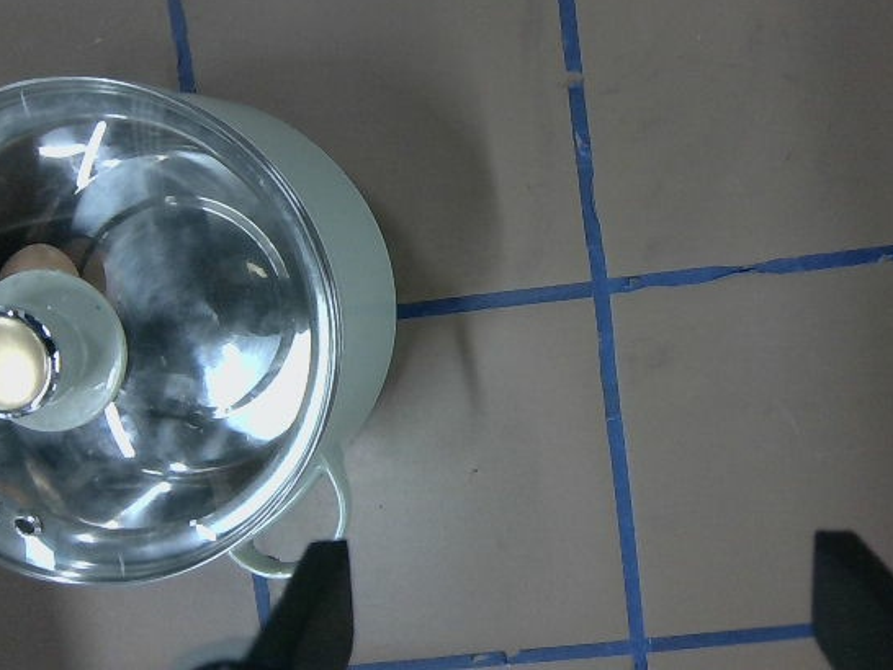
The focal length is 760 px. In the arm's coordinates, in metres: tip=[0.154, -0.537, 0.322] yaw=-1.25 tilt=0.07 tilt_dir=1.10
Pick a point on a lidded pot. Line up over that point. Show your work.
Lidded pot: at (360, 294)
Going straight down, the gripper lands at: (565, 346)
Gap right in the picture ≈ -0.108 m
Gap up in the picture ≈ 0.040 m
Picture right, in the arm's axes = (cos(yaw), sin(yaw)) = (cos(-1.25), sin(-1.25)) = (0.315, -0.949)
Picture up, in the arm's axes = (-sin(yaw), cos(yaw)) = (0.949, 0.315)
Move = gap right · picture right + gap up · picture up = -0.108 · (0.315, -0.949) + 0.040 · (0.949, 0.315) = (0.004, 0.115) m
Target = tip + move = (0.154, -0.537) + (0.004, 0.115) = (0.158, -0.422) m
Length of the move = √(0.004² + 0.115²) = 0.115 m
Already lined up (within 0.02 m)? 0.115 ≥ 0.02, so no
